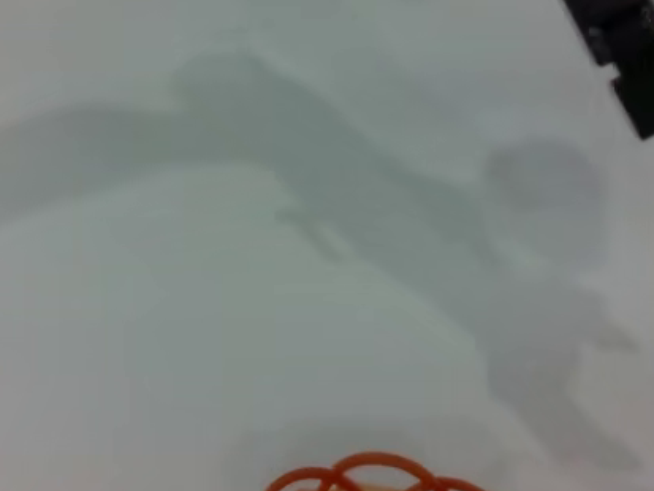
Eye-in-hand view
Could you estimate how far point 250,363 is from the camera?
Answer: It's 38.6 centimeters away.
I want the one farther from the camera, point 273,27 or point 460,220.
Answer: Point 273,27 is further away.
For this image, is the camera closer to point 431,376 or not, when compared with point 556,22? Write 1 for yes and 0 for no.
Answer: 1
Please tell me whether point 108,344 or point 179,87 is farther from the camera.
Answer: Point 179,87, by depth.
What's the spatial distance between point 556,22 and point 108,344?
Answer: About 40.6 centimeters, straight-line.
